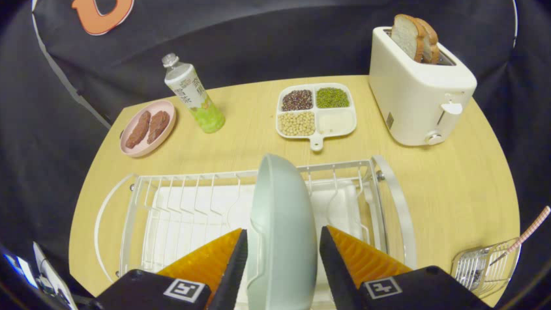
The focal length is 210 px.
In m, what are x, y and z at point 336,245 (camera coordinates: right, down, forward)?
(0.037, 0.065, 0.115)

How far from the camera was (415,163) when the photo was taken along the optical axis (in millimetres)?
331

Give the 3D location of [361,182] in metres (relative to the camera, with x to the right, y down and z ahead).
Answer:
(0.140, 0.053, 0.321)

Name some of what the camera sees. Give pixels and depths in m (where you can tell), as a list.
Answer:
- spoon [532, 227]
- bottle [192, 96]: 0.367 m
- white wire dish rack [173, 203]
- small wire basket [480, 268]
- pale grey-green plate [281, 216]
- pink dish [147, 128]: 0.528 m

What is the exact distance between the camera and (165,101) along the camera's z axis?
1.836 ft

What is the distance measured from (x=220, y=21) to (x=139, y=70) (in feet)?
1.202

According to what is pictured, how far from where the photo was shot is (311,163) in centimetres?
37.5

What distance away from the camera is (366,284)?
0.214 ft

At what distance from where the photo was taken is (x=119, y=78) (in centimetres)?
58.9

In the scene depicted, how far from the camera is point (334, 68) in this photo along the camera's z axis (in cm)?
56.2

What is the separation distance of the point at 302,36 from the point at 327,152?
374 millimetres

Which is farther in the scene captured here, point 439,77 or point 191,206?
point 191,206

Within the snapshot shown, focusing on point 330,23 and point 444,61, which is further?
point 330,23

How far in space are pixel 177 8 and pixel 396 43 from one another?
1.825ft

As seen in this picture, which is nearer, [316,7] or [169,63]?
[169,63]

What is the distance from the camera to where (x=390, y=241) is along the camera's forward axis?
0.856ft

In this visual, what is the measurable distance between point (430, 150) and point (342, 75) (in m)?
0.375

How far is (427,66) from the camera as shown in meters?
0.219
